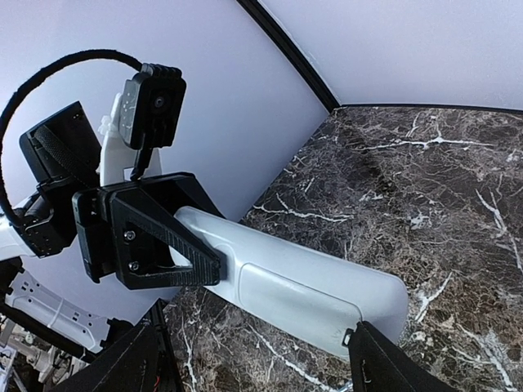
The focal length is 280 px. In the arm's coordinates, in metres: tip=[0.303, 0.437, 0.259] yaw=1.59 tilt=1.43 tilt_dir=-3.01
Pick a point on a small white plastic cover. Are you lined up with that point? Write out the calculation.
Small white plastic cover: at (313, 294)
Where the gripper would land if lowered vertically: below the picture
Error right in the picture ≈ 0.020 m
Error up in the picture ≈ 0.018 m
Picture right, in the arm's axes = (cos(yaw), sin(yaw)) = (cos(1.59), sin(1.59)) = (-0.019, 1.000)
Picture up, in the arm's axes = (-sin(yaw), cos(yaw)) = (-1.000, -0.019)
Move = error right × picture right + error up × picture up = 0.020 × (-0.019, 1.000) + 0.018 × (-1.000, -0.019) = (-0.018, 0.020) m
Target = tip + move = (0.303, 0.437) + (-0.018, 0.020) = (0.285, 0.457) m
Length of the move = √((-0.018)² + 0.020²) = 0.027 m
Lined up (within 0.02 m)? 0.027 ≥ 0.02, so no
